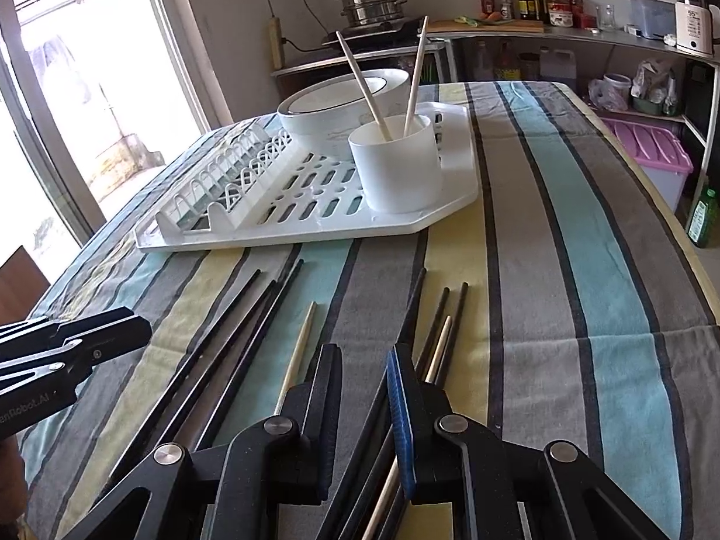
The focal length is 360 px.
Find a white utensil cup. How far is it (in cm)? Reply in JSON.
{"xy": [400, 172], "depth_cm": 26.0}
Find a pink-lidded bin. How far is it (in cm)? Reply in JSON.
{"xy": [654, 148], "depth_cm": 94.7}
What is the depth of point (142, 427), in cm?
18.8
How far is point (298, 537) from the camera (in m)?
0.13
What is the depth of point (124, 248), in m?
0.40
